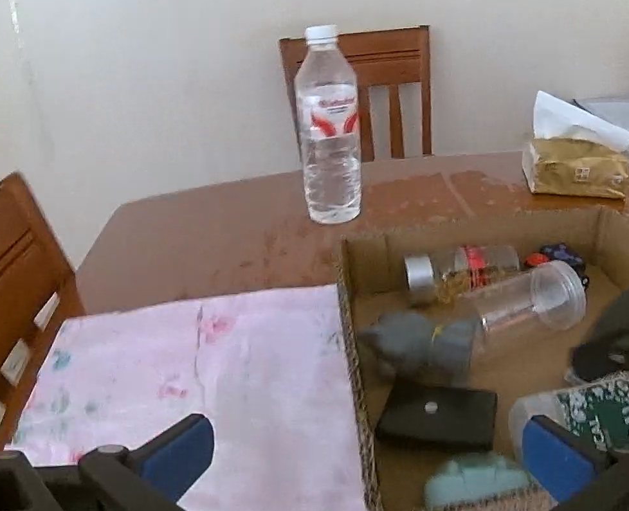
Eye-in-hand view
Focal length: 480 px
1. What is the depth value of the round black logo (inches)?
round black logo not found
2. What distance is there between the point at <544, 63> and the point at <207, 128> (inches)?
38.7 inches
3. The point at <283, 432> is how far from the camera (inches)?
12.0 inches
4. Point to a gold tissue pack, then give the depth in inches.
<574, 165>, 20.5 inches
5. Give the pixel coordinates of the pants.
no pants in view
